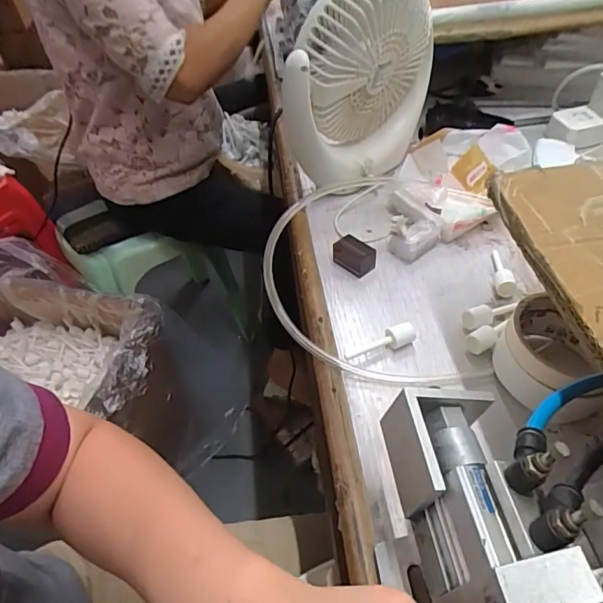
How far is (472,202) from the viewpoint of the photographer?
50.3cm

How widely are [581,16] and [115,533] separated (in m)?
0.728

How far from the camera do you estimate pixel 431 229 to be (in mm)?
477

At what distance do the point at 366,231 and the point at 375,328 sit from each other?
0.451 ft

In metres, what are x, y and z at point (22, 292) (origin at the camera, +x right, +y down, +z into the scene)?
(-0.500, -0.016, 0.874)

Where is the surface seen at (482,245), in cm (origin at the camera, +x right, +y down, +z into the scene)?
(19.0, -5.8, 49.3)

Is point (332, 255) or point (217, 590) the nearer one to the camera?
point (217, 590)

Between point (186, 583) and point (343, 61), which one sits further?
point (343, 61)

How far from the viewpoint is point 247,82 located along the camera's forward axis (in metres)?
1.123

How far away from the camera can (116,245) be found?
997 mm

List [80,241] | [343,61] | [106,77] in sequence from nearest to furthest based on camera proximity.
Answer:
[343,61]
[106,77]
[80,241]

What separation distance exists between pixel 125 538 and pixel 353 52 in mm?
437

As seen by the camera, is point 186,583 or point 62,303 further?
point 62,303

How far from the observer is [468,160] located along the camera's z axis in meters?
0.502

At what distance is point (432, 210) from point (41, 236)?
3.418 ft

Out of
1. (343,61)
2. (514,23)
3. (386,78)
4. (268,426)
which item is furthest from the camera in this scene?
(268,426)

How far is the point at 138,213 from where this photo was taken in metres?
1.000

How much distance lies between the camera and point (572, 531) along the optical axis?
0.191 metres

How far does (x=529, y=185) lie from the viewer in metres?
0.324

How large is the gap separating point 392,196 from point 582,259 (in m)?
0.286

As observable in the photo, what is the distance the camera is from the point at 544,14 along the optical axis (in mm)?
578

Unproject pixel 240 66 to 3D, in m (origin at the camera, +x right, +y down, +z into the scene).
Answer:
(-0.138, -0.538, 1.111)

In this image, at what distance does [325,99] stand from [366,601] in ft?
1.413
